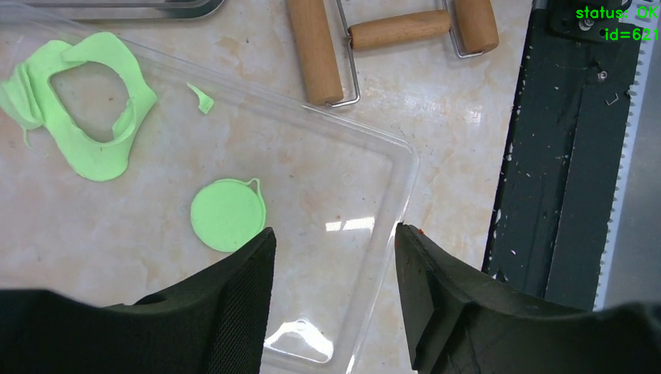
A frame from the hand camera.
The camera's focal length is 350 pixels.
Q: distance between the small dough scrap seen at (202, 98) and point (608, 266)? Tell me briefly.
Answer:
Around 42.6 centimetres, point to point.
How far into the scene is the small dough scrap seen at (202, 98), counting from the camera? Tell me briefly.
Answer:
Roughly 31.2 centimetres.
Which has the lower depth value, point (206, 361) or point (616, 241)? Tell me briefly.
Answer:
Pretty sure it's point (206, 361).
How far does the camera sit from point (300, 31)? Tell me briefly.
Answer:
Somewhere near 30.1 centimetres.
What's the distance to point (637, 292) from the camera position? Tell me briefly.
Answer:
Somewhere near 34.2 centimetres.
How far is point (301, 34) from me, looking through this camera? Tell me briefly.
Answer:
It's roughly 30.1 centimetres from the lens.
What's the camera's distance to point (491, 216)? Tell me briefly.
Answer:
Estimated at 33.7 centimetres.
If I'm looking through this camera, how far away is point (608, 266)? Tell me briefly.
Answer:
The depth is 34.0 centimetres.
